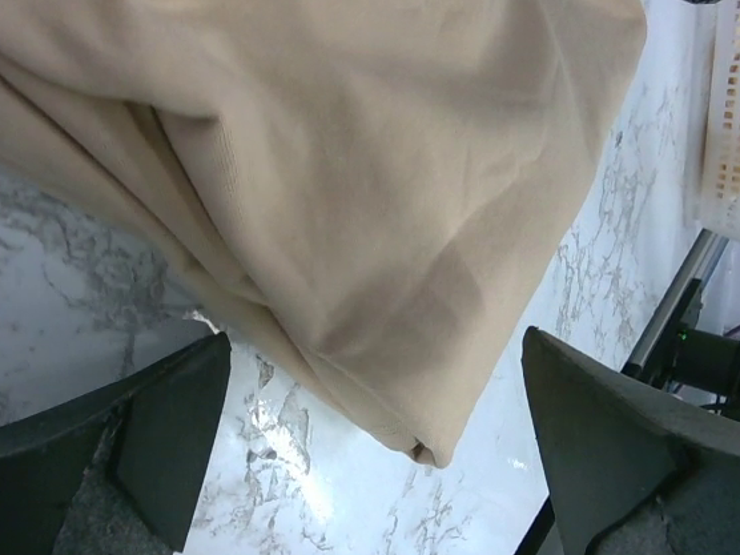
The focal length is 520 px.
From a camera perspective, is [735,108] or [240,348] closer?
[240,348]

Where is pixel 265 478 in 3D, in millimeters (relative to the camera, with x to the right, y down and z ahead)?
(-36, 69, 178)

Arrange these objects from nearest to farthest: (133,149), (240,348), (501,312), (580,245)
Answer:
(133,149) → (240,348) → (501,312) → (580,245)

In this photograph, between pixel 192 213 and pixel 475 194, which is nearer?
pixel 192 213

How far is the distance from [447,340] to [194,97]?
0.103m

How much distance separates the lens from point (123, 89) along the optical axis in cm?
10.4

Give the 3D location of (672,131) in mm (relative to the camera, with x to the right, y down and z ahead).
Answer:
(254, -123, 431)

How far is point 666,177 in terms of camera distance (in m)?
0.444

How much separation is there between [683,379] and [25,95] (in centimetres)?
62.4

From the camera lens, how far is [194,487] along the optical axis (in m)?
0.127

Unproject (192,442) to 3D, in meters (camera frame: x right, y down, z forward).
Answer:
(-0.042, 0.039, 0.124)

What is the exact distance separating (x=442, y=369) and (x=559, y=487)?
5.6 cm

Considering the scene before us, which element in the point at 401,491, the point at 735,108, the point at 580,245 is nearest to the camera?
the point at 401,491

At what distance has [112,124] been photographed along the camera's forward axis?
0.109 metres

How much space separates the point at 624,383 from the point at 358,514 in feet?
0.510

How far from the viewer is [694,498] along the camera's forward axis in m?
0.068

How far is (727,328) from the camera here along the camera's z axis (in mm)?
834

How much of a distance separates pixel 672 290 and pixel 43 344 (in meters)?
0.598

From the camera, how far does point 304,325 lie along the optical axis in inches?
5.72

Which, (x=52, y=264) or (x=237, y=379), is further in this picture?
(x=237, y=379)

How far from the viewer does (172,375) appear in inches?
4.46

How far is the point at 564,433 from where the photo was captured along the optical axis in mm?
115

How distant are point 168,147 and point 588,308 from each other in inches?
13.09
